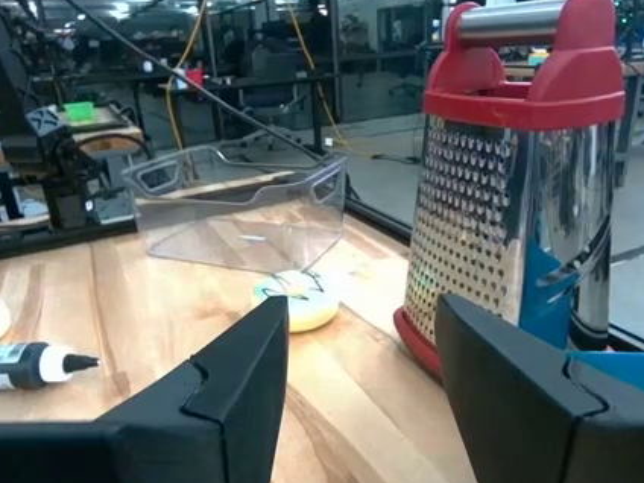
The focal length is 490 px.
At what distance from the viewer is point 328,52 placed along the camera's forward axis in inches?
173.50

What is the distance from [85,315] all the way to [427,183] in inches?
14.28

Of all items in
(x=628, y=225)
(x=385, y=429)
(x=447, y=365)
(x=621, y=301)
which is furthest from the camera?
(x=628, y=225)

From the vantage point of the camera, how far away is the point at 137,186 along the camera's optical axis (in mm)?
594

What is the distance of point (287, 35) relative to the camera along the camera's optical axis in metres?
4.196

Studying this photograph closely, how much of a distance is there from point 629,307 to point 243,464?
2329 millimetres

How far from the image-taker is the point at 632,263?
7.768 feet

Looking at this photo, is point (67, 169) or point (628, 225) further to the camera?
point (628, 225)

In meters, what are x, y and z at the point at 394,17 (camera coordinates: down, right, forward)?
(-2.102, 0.676, 4.621)

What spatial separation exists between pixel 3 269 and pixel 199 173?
272 mm

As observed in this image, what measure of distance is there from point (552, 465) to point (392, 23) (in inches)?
199.38

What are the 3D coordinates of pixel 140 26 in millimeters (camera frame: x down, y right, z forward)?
(-1804, -1524, 4146)

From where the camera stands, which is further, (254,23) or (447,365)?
(254,23)

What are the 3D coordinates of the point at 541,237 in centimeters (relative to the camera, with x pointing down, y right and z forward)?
(-0.2, 12.5, 28.0)

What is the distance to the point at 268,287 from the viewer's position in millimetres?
464

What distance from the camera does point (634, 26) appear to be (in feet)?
12.629

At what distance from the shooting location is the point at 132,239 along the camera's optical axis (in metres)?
0.692

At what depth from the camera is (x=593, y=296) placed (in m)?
0.300

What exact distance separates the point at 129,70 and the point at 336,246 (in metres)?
3.968

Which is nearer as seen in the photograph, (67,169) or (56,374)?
(56,374)

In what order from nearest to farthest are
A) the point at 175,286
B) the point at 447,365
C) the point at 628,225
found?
the point at 447,365 < the point at 175,286 < the point at 628,225

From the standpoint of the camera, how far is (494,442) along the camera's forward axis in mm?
79

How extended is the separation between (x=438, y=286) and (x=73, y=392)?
29.0cm
